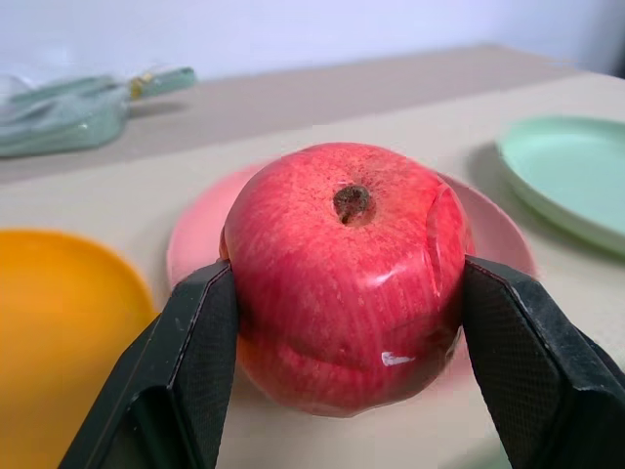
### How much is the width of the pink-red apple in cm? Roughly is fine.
Around 6 centimeters.

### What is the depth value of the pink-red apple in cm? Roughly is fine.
Around 8 centimeters.

